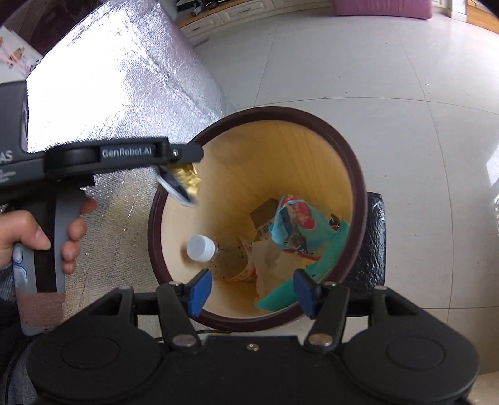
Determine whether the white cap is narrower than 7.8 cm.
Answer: yes
